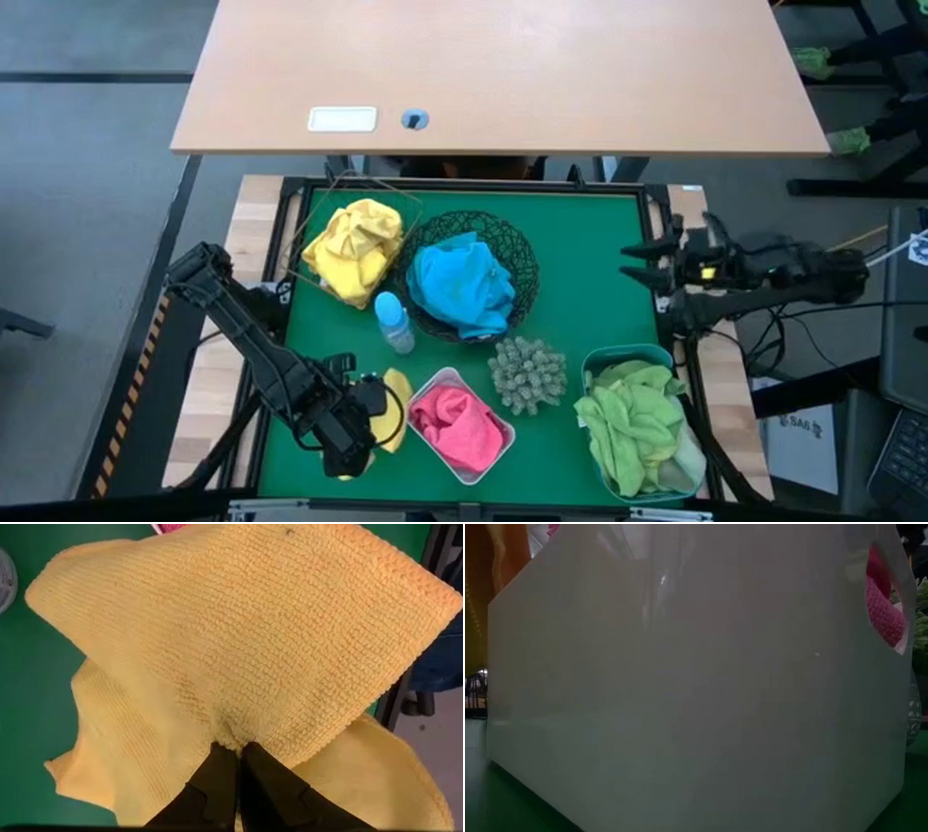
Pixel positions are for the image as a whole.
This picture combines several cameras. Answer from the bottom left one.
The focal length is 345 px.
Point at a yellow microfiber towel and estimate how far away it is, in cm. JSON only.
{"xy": [255, 641], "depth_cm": 11.4}
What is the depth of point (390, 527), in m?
0.25
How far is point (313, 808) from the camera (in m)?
0.06
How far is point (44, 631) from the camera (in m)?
0.26
